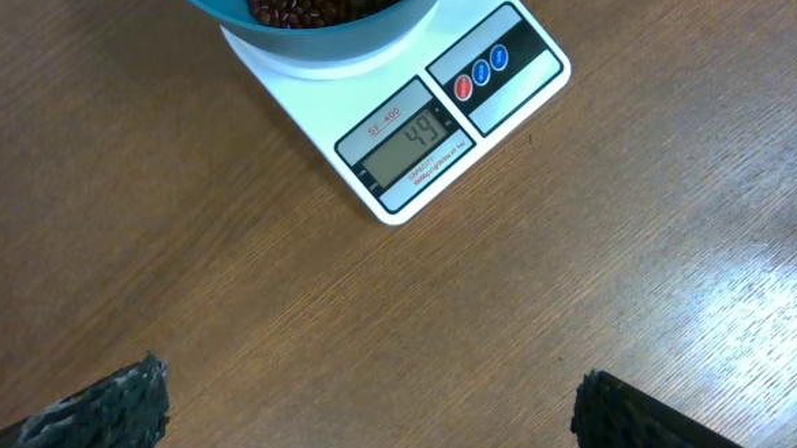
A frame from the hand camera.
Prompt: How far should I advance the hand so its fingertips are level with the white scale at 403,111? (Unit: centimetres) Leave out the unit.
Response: 20.2

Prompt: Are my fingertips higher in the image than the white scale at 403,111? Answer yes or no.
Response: no

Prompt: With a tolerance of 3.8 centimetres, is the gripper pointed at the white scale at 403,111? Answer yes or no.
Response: yes

